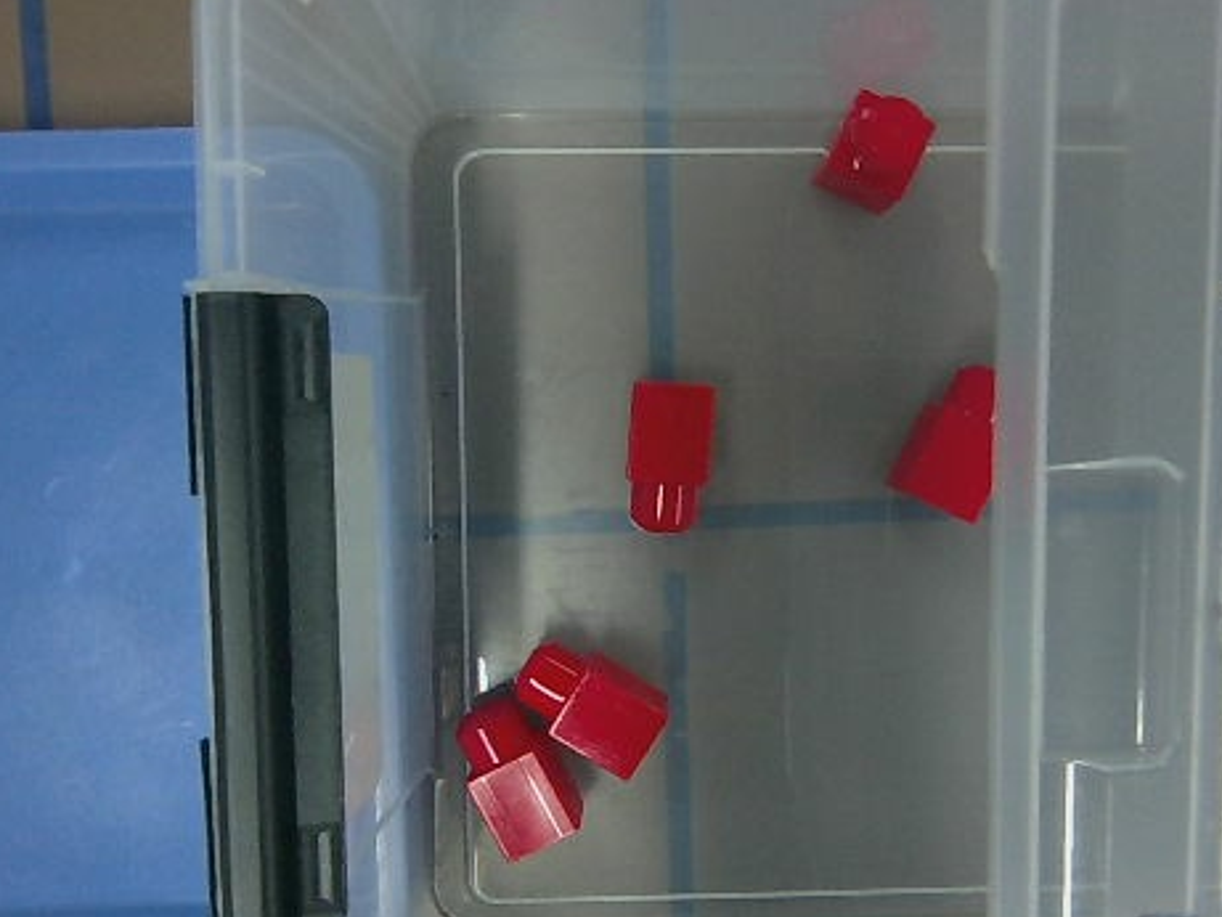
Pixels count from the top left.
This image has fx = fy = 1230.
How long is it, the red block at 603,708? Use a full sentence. Measured along its longest side, the red block at 603,708 is about 5.9 cm.
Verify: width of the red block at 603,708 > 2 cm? Yes
